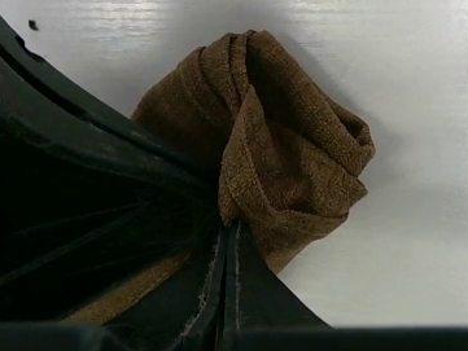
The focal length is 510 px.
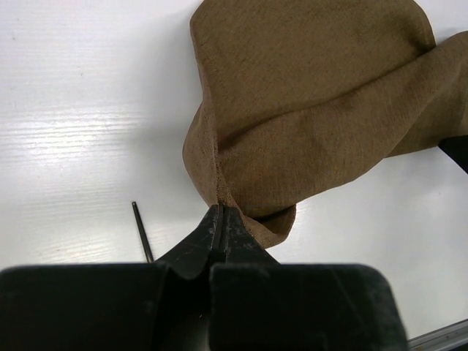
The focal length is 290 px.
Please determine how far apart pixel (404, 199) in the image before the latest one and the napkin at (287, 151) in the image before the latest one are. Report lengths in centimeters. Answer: 5.0 centimetres or so.
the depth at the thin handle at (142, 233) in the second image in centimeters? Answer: It's roughly 31.3 centimetres from the lens.
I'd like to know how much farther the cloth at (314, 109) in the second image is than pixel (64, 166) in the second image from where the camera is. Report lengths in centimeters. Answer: Estimated 4.6 centimetres.
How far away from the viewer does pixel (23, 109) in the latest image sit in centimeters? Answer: About 26.5 centimetres.
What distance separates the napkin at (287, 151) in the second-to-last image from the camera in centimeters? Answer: The napkin at (287, 151) in the second-to-last image sits about 16.1 centimetres away.
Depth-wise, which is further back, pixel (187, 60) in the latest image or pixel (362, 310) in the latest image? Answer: I think pixel (187, 60) in the latest image.
